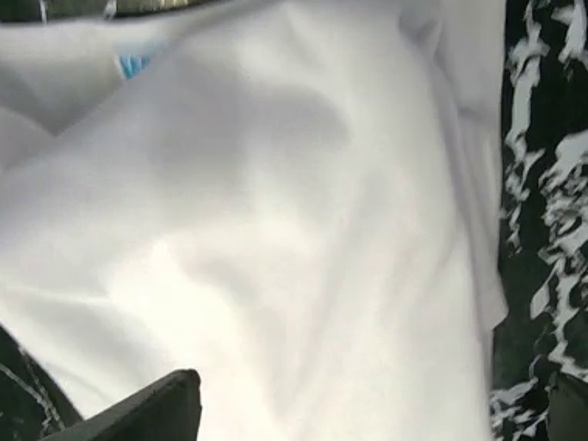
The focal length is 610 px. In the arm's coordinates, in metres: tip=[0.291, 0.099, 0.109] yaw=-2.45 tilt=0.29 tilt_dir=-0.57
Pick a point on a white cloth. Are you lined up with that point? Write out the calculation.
White cloth: pixel (262, 213)
Going straight down, the gripper lands at: (389, 257)
Error right in the image ≈ -0.041 m
Error up in the image ≈ 0.017 m
Image right, in the arm's axes = (cos(yaw), sin(yaw)) = (cos(-2.45), sin(-2.45)) = (-0.770, -0.638)
Image up, in the arm's axes = (-sin(yaw), cos(yaw)) = (0.638, -0.770)
Move = error right × image right + error up × image up = -0.041 × (-0.770, -0.638) + 0.017 × (0.638, -0.770) = (0.042, 0.013) m
Goal = tip + move = (0.291, 0.099) + (0.042, 0.013) = (0.333, 0.112) m
Distance to move = √(0.042² + 0.013²) = 0.044 m
Lined up (within 0.02 m)? 0.044 ≥ 0.02, so no
